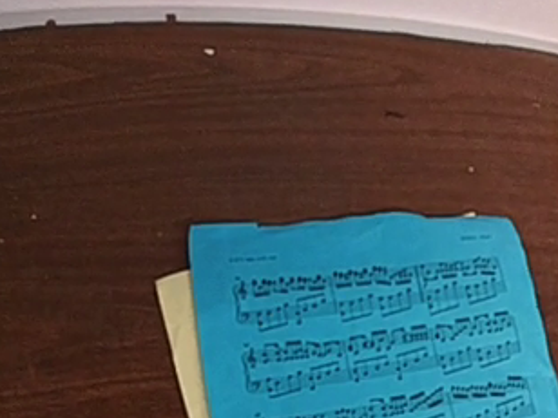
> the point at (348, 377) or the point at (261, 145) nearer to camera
the point at (348, 377)
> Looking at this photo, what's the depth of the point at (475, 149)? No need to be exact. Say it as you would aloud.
forty-two centimetres
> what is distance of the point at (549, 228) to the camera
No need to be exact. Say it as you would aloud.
forty centimetres
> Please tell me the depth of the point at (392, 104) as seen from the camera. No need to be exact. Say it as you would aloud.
forty-four centimetres
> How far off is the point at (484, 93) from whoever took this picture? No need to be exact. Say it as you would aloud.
forty-six centimetres
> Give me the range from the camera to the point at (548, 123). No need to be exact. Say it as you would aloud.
forty-five centimetres
